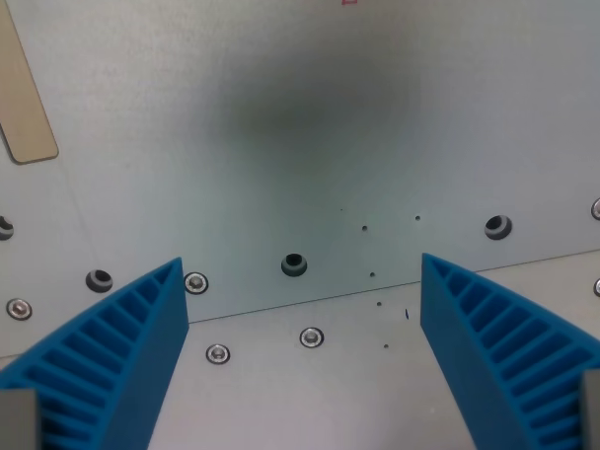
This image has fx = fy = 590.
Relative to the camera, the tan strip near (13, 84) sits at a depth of 35 centimeters.
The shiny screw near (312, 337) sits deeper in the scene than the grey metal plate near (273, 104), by 8 centimeters.
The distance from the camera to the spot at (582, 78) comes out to 37 centimeters.
